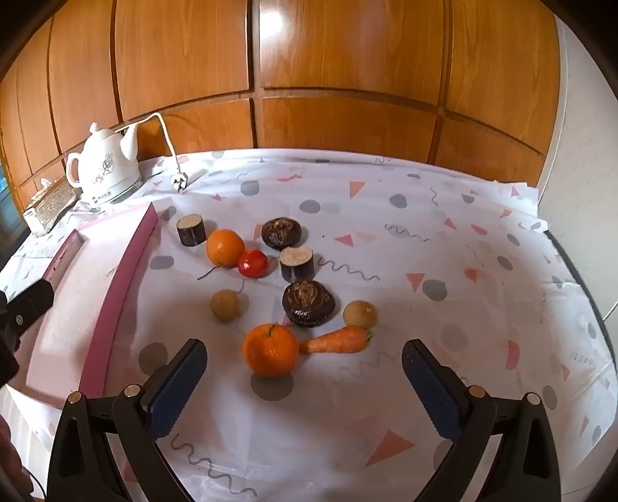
Edge to edge, the red tomato spans 30 millimetres.
From the red tomato at (252, 262) to the white kettle at (112, 168) it is 409 millimetres.
From the viewpoint of this photo, the small carrot is 169 millimetres away.
